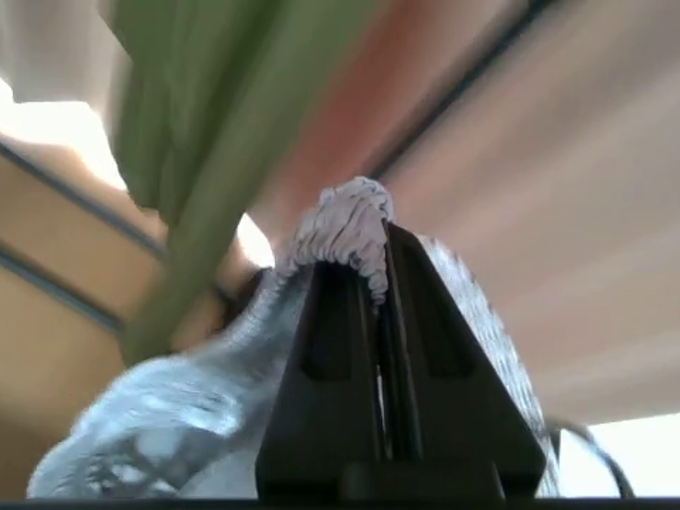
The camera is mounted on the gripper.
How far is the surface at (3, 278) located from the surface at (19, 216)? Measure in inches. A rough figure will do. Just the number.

4

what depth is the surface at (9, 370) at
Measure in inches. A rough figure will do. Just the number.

26

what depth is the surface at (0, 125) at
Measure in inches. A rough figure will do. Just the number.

30

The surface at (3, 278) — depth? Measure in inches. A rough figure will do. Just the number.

27

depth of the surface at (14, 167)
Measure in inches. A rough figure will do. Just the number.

30

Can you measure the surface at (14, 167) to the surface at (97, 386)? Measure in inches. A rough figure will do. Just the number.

15

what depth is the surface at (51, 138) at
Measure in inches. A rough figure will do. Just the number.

31

